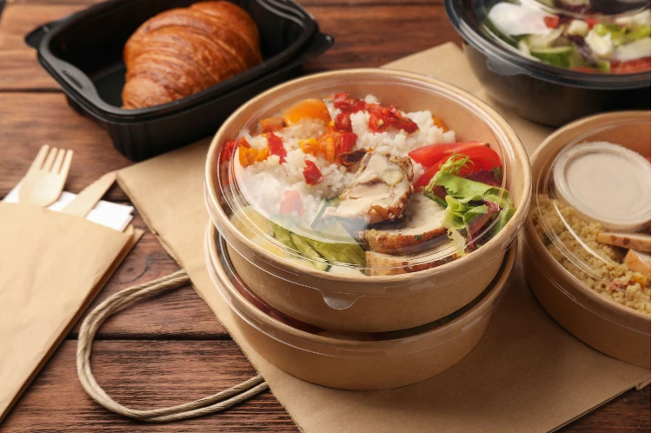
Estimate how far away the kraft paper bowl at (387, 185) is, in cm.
65.1
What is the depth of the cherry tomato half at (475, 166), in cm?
67.1
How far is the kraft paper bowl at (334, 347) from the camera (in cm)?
66.6
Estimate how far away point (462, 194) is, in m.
0.649
